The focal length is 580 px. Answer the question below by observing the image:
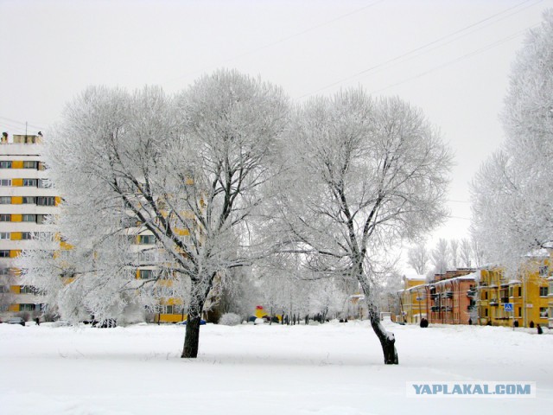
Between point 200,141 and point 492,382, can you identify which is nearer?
point 492,382

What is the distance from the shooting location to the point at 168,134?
81.8ft

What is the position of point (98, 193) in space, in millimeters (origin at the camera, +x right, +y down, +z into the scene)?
(-7392, -591, 23984)

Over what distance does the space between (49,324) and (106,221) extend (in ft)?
153

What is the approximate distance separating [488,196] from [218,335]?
116ft

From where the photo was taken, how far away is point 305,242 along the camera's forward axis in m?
23.8

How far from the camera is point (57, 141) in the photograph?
24.4 metres

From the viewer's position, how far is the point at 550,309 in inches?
2778

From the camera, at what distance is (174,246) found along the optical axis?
24688mm

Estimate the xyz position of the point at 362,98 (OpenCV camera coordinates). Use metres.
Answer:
(3.81, -4.84, 25.64)

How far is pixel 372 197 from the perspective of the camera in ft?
79.3

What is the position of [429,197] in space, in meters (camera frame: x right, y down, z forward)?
(6.47, -0.42, 24.41)

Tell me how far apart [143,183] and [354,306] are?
1191 centimetres

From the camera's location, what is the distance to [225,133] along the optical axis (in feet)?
80.2

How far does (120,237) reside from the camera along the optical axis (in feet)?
82.9

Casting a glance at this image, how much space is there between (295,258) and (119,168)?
27.4ft

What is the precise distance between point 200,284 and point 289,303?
5.01 m

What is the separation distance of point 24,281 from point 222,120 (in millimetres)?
11107

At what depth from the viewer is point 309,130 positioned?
24703 millimetres

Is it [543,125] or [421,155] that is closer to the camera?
[543,125]
